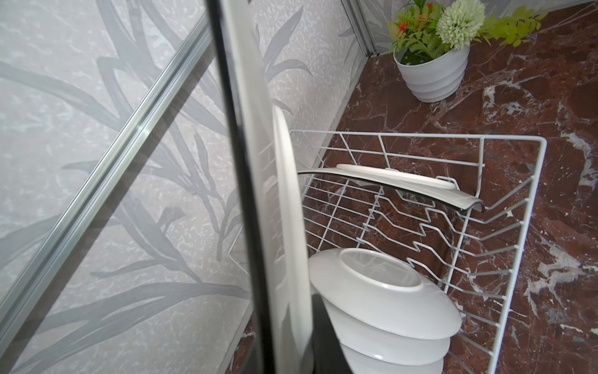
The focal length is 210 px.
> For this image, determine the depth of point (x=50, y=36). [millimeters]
273 millimeters
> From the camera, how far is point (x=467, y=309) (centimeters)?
29.9 centimeters
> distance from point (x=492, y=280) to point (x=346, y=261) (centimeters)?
21.2 centimeters
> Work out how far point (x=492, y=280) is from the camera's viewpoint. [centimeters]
29.7 centimeters
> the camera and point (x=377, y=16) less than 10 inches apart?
no
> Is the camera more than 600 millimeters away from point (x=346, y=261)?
no
